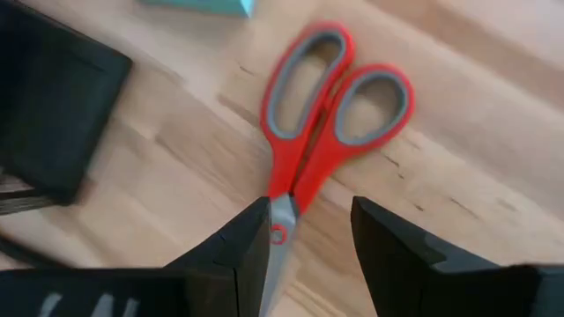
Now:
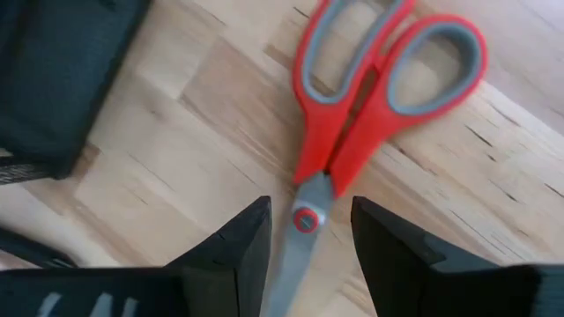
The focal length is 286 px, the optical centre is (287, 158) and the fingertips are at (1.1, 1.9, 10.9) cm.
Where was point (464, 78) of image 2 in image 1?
[395, 116]
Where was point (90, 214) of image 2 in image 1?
[90, 232]
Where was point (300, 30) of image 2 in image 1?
[262, 81]
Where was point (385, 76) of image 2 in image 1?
[333, 115]
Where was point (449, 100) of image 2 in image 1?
[383, 134]
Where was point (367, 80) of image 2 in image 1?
[318, 120]
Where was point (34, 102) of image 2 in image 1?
[45, 145]
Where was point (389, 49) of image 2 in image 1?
[335, 94]
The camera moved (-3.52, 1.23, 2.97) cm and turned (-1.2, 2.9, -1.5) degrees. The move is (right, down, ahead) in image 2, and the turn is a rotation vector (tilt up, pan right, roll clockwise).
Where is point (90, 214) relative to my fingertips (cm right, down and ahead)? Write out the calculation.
Same point in image 1: (90, 232)
Lens distortion: small
Corrected for the turn = (90, 232) rotated by (1.2, -2.9, 1.5) degrees = (67, 223)
Shift in x = 67 - 90 = -23 px
Pixels from centre = 67 - 287 = -220 px
Depth = (focal length × move right - pixels from centre × move ahead) / shift = (286 × (-3.52) - (-220) × 2.97) / (-23) = (-1006.72 - (-653.4)) / (-23) = -353.32 / (-23) = 15.4 cm
Right of the camera = (x - centre x) × depth / focal length = (90 - 287) × 15.4 / 286 = -10.6 cm
Down from the camera = (y - centre y) × depth / focal length = (214 - 158) × 15.4 / 286 = 3.0 cm
Offset = (right, down, depth) - fingertips = (-10.6, 3.0, 15.4) - (1.1, 1.9, 10.9) = (-11.7, 1.1, 4.5) cm
Between the fingers? no
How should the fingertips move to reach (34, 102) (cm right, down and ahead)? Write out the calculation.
Same point in image 1: (45, 145)
Lens distortion: small
Corrected for the turn = (45, 145) rotated by (1.2, -2.9, 1.5) degrees = (19, 131)
Shift in y = 131 - 102 = 29 px
Pixels from centre = 131 - 158 = -27 px
Depth = (focal length × move down - pixels from centre × move ahead) / shift = (286 × 1.23 - (-27) × 2.97) / 29 = (351.78 - (-80.19)) / 29 = 431.97 / 29 = 14.9 cm
Right of the camera ≈ -13.4 cm
Down from the camera ≈ -3.0 cm
Offset = (right, down, depth) - fingertips = (-13.4, -3.0, 14.9) - (1.1, 1.9, 10.9) = (-14.5, -4.9, 4.0) cm
Between the fingers? no
